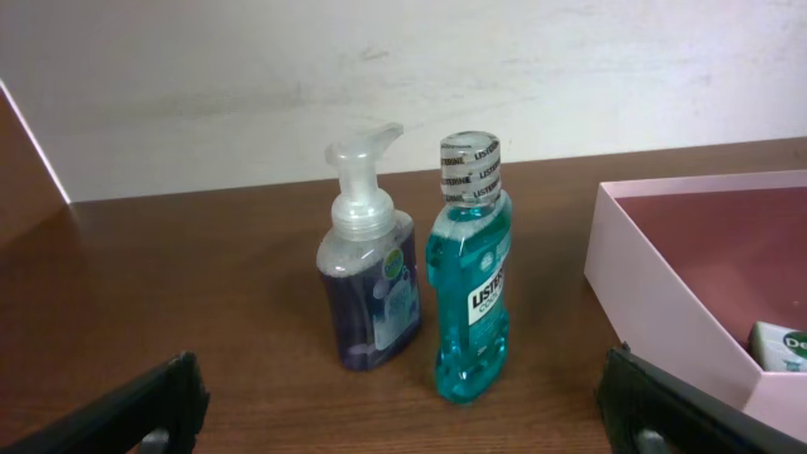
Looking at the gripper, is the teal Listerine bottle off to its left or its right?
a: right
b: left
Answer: a
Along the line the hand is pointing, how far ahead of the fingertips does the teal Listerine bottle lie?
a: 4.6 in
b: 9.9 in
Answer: a
